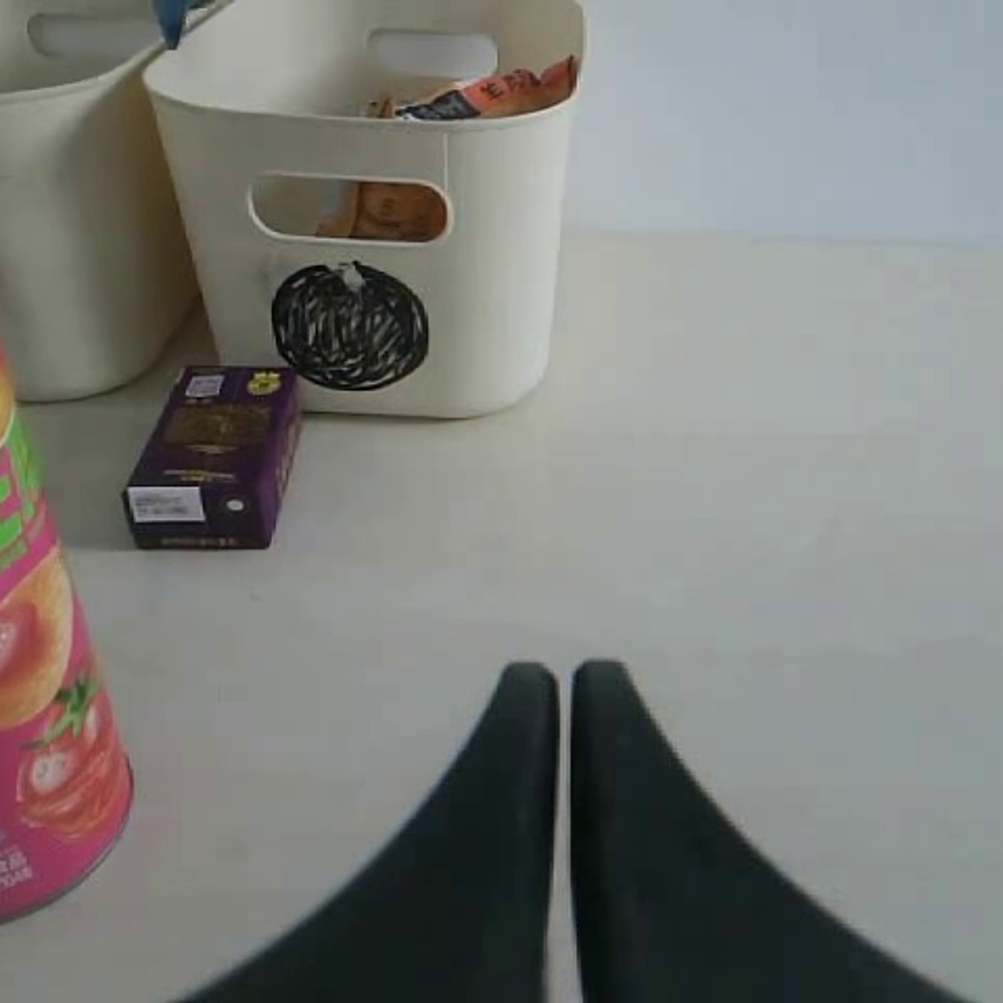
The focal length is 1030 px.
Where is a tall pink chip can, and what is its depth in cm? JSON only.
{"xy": [24, 778], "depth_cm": 25.3}
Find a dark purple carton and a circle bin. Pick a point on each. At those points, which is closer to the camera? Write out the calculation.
Dark purple carton: at (203, 490), depth ≈ 38.2 cm
Circle bin: at (431, 329), depth ≈ 44.1 cm
Depths: 38.2 < 44.1
Closer to the camera: dark purple carton
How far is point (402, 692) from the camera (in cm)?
34.2
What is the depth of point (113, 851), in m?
0.29
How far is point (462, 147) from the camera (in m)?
0.39
